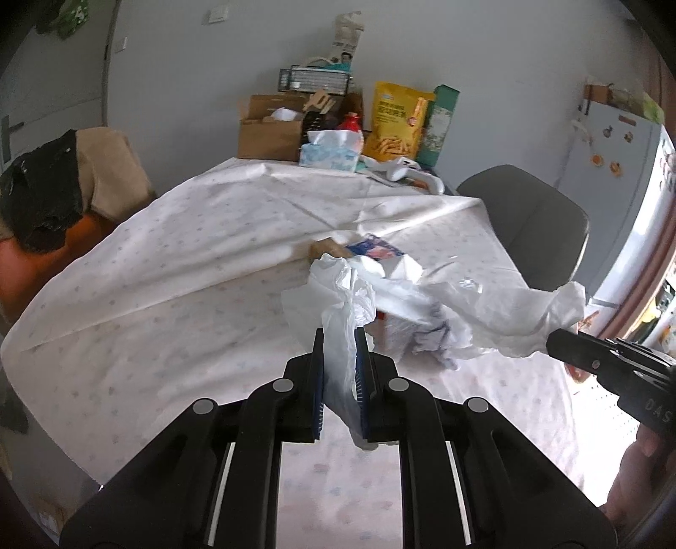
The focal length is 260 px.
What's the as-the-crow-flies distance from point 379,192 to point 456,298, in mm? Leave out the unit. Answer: 430
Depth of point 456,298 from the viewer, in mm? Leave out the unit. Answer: 160
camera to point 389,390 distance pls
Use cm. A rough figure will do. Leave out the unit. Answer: 7
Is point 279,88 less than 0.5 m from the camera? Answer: no
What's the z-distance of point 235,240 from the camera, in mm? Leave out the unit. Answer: 323
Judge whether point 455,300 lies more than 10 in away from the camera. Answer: no
